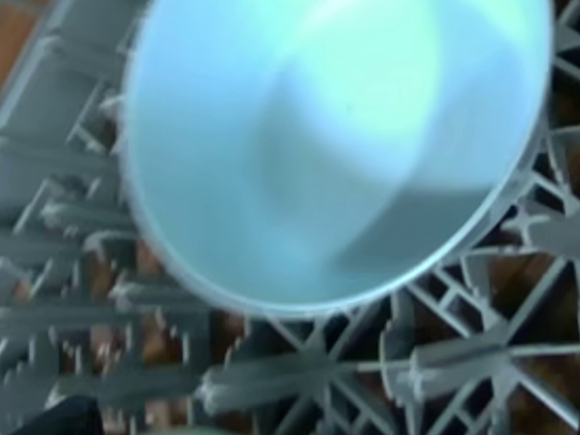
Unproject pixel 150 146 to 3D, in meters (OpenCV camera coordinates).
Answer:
(-0.040, -0.021, 0.202)

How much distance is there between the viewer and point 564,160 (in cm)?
24.4

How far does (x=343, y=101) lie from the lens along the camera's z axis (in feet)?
0.699

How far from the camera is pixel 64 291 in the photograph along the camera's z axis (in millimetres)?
381

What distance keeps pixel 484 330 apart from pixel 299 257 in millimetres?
89

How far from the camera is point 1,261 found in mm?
388

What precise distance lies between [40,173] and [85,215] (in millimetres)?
31

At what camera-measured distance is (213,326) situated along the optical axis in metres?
0.338

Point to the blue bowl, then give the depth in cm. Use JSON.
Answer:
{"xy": [337, 76], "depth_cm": 21.4}

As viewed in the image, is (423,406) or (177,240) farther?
(423,406)

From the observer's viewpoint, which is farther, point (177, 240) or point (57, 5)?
point (57, 5)

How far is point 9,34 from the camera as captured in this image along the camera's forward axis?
13.02 inches

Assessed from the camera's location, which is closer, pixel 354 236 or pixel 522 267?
pixel 354 236

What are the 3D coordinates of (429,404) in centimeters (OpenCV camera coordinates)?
(5.5, 7.3, 26.7)

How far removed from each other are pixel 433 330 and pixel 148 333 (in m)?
0.154

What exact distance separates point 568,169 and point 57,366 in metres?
0.279

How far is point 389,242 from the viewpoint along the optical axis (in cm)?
19.4

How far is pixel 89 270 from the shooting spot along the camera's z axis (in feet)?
1.234
